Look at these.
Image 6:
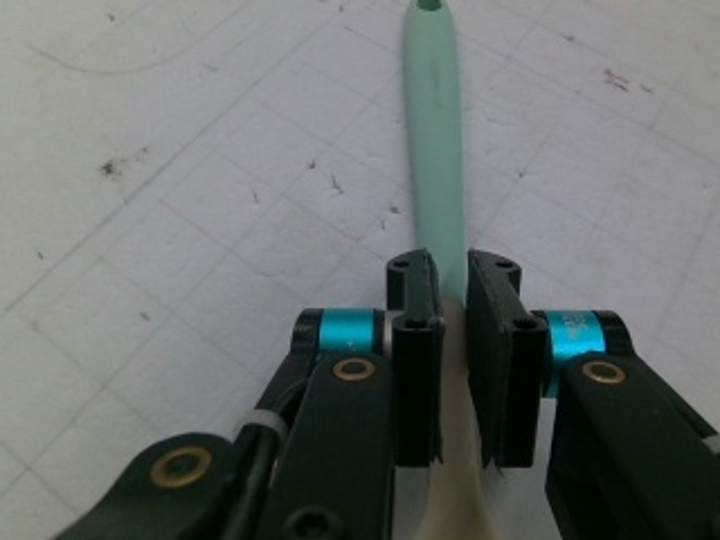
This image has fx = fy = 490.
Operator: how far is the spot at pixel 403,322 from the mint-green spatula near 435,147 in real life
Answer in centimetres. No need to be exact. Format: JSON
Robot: {"estimate_cm": 7}
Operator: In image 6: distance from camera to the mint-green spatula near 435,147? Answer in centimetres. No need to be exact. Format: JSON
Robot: {"estimate_cm": 13}
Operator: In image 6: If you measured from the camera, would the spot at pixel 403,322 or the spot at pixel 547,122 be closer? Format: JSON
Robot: {"estimate": "spot at pixel 403,322"}
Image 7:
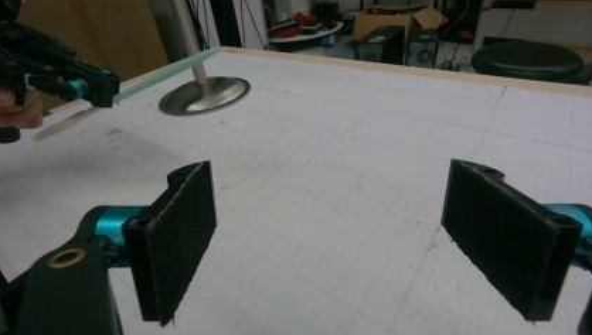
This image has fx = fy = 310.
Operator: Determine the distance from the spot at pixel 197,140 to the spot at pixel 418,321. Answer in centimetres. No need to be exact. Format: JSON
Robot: {"estimate_cm": 31}
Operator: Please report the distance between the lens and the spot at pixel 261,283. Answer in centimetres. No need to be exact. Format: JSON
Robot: {"estimate_cm": 21}
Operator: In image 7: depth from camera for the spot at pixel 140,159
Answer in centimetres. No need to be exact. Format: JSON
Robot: {"estimate_cm": 36}
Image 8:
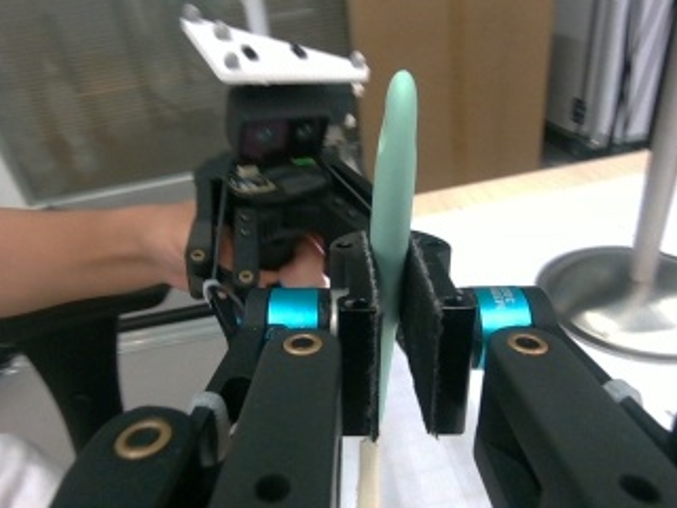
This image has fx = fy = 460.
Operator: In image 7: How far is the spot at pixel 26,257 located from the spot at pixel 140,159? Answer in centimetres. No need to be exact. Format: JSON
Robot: {"estimate_cm": 14}
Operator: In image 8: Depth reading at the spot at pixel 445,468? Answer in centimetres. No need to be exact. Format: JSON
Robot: {"estimate_cm": 27}
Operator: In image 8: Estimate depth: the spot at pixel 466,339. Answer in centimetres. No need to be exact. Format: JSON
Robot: {"estimate_cm": 8}
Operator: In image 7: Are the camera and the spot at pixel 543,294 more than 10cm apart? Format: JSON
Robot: {"estimate": false}
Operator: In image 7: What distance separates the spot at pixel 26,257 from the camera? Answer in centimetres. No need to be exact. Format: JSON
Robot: {"estimate_cm": 25}
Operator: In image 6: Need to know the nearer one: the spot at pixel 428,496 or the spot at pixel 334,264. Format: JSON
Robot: {"estimate": "spot at pixel 428,496"}
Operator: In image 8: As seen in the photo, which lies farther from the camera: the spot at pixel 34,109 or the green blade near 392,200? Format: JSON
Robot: {"estimate": "spot at pixel 34,109"}
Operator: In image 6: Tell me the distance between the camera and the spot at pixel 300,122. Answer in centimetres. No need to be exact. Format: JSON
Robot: {"estimate_cm": 14}
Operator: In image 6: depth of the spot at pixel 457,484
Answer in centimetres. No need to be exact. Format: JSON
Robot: {"estimate_cm": 8}
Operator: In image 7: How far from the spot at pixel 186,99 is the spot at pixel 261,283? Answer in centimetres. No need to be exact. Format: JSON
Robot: {"estimate_cm": 36}
